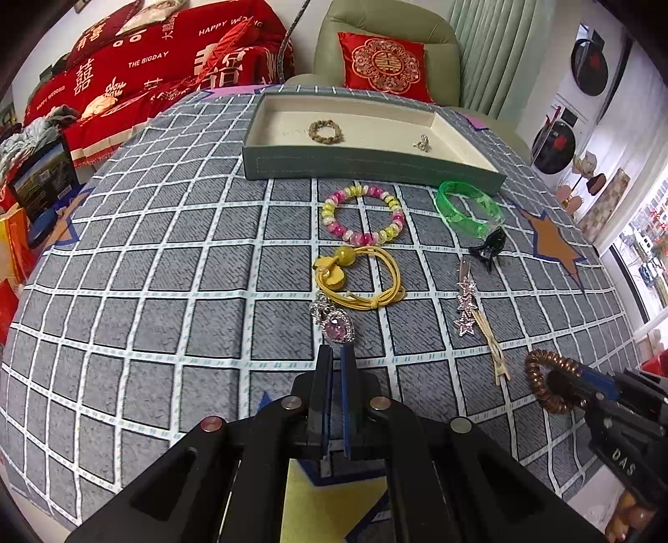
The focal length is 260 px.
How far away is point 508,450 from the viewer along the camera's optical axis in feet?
0.352

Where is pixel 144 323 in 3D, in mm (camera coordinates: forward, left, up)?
(125, 118, -23)

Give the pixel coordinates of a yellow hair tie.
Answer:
(359,278)

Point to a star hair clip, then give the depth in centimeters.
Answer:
(468,309), 15.4 centimeters

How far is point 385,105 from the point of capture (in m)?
0.333

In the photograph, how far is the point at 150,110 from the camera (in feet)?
2.130

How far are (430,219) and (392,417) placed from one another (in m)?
0.183

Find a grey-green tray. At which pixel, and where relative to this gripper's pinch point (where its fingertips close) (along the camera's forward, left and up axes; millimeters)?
[368, 163], offset (82, -28, 145)

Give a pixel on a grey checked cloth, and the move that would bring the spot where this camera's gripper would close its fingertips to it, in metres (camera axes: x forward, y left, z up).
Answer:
(167, 293), offset (0.008, 0.108, 0.030)

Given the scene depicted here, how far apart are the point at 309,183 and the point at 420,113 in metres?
0.289

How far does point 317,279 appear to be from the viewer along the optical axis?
0.501 feet

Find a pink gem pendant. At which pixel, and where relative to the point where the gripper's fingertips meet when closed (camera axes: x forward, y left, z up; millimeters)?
[336,326], offset (10, 0, 13)

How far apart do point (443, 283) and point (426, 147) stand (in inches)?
9.13

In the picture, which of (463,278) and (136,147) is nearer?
(463,278)

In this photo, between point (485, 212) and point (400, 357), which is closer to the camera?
point (400, 357)

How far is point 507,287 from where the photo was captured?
0.179 metres

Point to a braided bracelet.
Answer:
(326, 132)

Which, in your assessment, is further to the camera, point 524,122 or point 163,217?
point 524,122

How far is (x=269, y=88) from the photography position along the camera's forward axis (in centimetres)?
42.7

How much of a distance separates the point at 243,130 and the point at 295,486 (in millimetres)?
361

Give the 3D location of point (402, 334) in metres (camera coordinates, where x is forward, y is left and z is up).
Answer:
(0.145, -0.038, -0.028)

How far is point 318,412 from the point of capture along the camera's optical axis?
72 mm

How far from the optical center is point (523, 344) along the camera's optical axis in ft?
0.494
